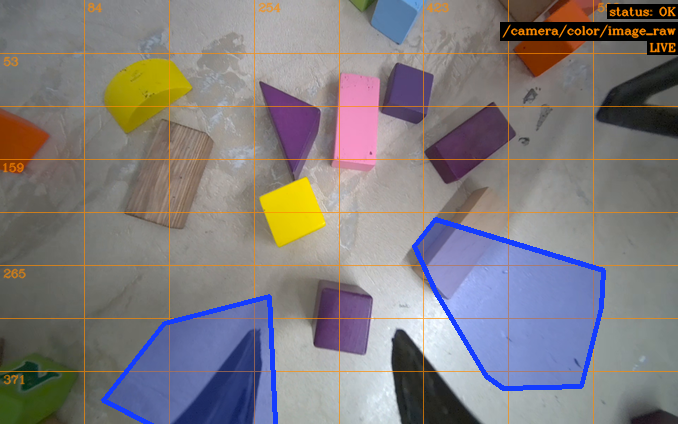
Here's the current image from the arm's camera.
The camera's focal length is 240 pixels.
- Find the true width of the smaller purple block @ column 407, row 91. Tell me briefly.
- Best guess: 3.1 centimeters.
